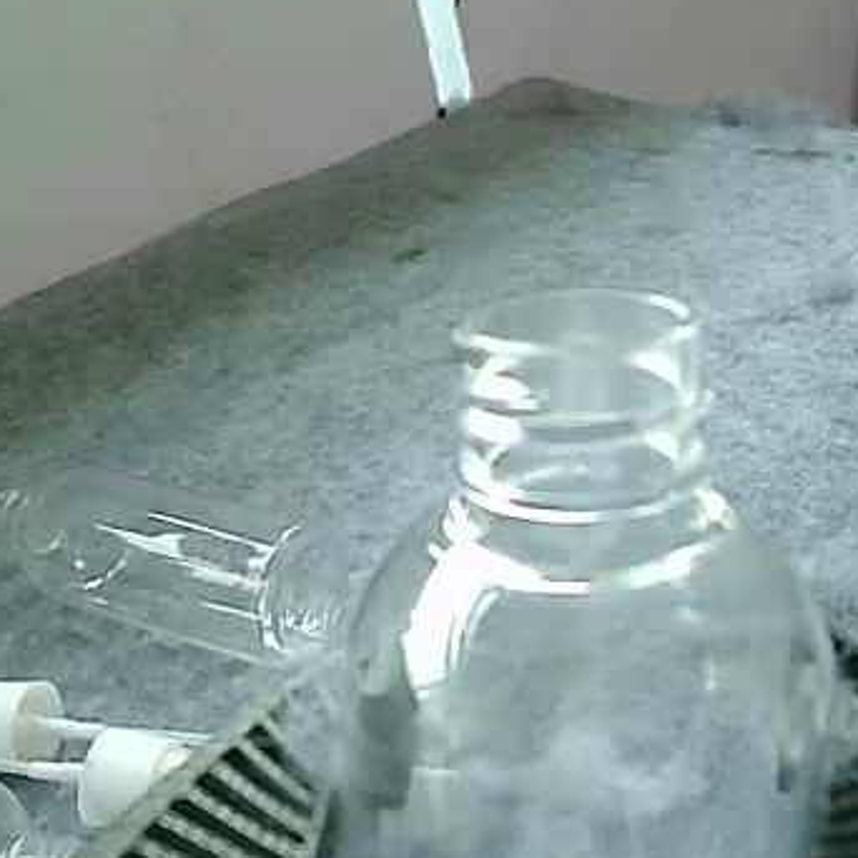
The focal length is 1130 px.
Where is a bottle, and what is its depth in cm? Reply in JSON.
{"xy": [638, 791], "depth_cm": 10.5}
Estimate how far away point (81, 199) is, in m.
0.53
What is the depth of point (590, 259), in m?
0.54
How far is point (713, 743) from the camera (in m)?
0.11
